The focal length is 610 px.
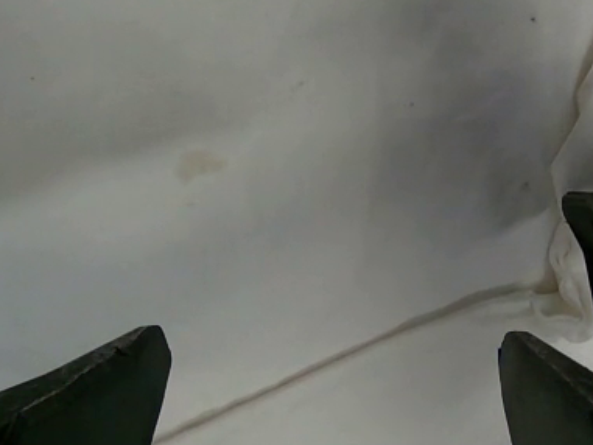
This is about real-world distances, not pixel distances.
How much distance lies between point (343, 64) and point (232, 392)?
0.141 meters

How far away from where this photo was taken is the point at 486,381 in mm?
326

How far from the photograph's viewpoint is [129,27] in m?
0.201

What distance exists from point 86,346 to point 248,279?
0.211 ft

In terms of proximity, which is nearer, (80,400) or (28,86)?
(80,400)

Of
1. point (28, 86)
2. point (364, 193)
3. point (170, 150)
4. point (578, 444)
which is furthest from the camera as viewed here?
point (364, 193)

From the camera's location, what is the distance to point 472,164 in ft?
0.900

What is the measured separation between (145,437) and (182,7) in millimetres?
135

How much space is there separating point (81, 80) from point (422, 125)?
0.132m

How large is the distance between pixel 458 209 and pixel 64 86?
170 mm

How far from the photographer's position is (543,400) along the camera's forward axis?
0.109 metres

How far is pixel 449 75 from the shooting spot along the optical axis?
25.5 cm

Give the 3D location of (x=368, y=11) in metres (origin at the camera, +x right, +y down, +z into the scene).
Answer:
(0.027, -0.078, 0.232)

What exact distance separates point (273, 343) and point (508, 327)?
137mm

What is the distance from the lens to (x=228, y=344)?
0.820 feet

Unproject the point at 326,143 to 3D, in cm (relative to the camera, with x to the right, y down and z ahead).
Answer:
(1.2, -3.0, 24.1)

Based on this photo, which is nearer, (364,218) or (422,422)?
(364,218)

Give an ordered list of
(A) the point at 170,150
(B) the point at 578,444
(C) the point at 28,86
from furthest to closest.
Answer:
(A) the point at 170,150
(C) the point at 28,86
(B) the point at 578,444

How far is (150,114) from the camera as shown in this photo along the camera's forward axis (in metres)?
0.211

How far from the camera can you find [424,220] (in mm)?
273

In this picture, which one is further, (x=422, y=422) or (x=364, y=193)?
(x=422, y=422)

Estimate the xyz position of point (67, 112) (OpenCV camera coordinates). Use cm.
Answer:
(-7.1, -3.4, 20.1)

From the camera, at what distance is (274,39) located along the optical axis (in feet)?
0.724
